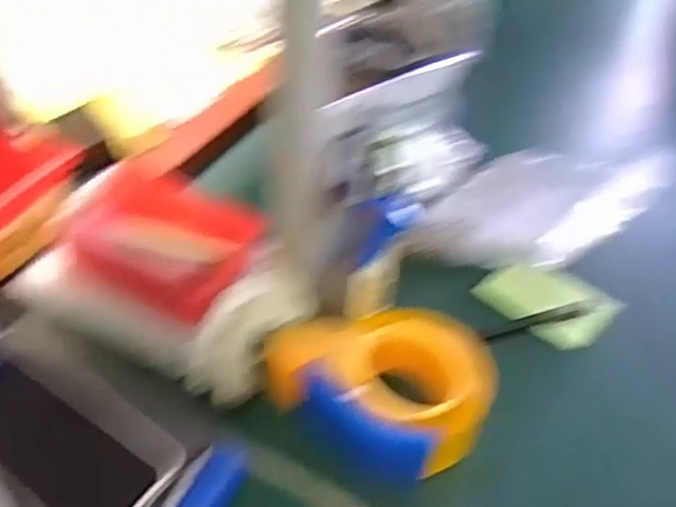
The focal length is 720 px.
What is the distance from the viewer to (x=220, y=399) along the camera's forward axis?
0.520 meters

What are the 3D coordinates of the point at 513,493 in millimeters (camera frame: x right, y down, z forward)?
(129, 176, 530)

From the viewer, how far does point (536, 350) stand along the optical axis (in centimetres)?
58.2

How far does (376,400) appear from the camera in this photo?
0.486 meters

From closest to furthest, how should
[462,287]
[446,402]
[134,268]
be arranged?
1. [446,402]
2. [134,268]
3. [462,287]

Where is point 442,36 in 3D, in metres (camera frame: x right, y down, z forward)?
(0.124, -0.257, 0.856)

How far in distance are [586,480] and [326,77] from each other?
492 mm

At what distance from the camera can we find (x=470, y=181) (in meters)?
0.703

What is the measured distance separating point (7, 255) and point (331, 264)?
0.273m

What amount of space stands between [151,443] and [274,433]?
0.133m

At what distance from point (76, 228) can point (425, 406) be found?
30.1 centimetres

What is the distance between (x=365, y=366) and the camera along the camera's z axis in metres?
0.514

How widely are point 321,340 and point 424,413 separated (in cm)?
9.4

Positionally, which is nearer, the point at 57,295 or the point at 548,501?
the point at 548,501

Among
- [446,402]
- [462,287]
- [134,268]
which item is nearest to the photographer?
[446,402]

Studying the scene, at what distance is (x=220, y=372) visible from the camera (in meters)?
0.522

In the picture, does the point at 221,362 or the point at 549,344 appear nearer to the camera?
the point at 221,362

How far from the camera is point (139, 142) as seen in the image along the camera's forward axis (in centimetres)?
72.8

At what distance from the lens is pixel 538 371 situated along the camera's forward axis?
56.2 cm

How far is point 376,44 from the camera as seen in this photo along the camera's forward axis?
80.5 centimetres

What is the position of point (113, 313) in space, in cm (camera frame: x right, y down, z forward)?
(-17.4, 4.6, 56.0)

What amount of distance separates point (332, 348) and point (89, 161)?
1.117 ft

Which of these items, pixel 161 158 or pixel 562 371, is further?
pixel 161 158
